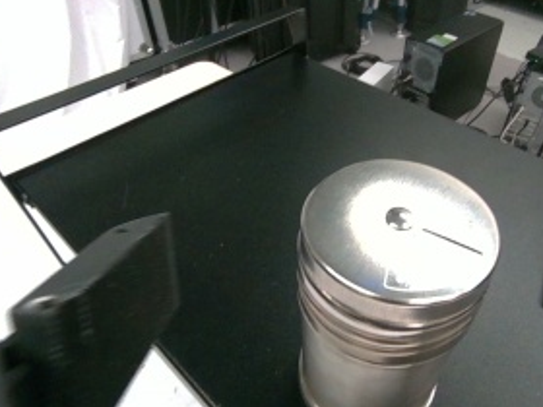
- Find the depth of point (82, 64). Answer in m. A rough figure will do. Digits only.
= 1.6
- Find the depth of the black metal shelf at pixel (229, 171). Answer in m. A rough figure will do. Digits only.
= 0.2
- Find the depth of point (346, 6). Answer in m. A rough figure will do. Digits only.
= 1.9
- Find the depth of point (392, 33). Answer in m. A rough figure will do. Digits only.
= 2.3
- Find the depth of point (423, 92). Answer in m. A rough figure will do. Digits only.
= 1.5
- Find the depth of point (394, 14). Answer in m. A rough figure will do. Digits only.
= 2.3
- How far is it from the upright ribbed steel canister at pixel (398, 291) over to point (392, 33)? Answer in m. A rough figure will do. Digits only.
= 2.5
